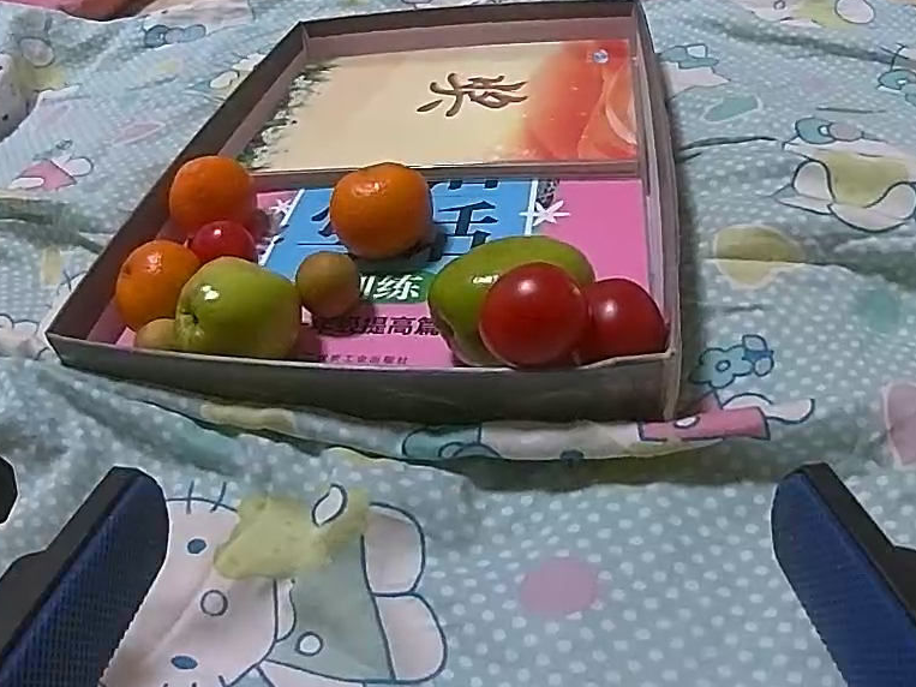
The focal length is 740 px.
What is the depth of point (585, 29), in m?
0.433
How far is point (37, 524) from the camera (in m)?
0.206
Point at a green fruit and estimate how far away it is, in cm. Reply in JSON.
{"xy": [239, 310], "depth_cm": 23.3}
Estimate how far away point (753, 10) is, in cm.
47.1
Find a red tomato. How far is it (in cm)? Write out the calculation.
Position in the image: (532, 321)
Endpoints: (479, 315), (587, 315)
Size in pixels = 587 - 479 = 108 px
Actual size ~ 3.0 cm
Distance = focal length * actual size / size in pixels = 740 * 3.0 / 108 = 20.6 cm
